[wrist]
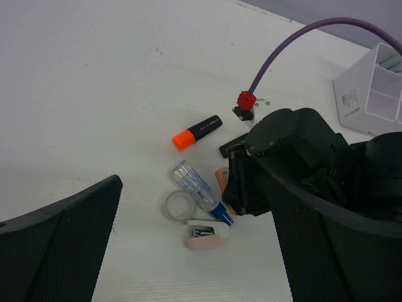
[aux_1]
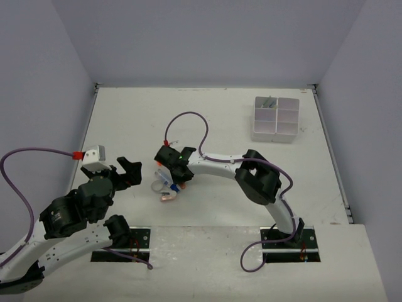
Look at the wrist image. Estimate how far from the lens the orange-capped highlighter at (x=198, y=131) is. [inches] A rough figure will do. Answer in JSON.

{"result_in": 17}

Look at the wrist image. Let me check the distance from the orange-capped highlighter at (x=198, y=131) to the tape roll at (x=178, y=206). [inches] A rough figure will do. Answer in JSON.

{"result_in": 5}

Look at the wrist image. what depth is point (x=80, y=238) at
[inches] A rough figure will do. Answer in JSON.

{"result_in": 4}

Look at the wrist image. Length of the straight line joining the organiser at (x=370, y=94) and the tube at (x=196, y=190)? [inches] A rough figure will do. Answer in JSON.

{"result_in": 18}

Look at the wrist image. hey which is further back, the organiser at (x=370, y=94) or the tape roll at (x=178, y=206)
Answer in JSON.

{"result": "organiser"}

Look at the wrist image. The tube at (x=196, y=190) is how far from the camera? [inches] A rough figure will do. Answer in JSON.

{"result_in": 15}

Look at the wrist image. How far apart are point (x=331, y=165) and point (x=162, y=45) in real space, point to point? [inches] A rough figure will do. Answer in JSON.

{"result_in": 16}

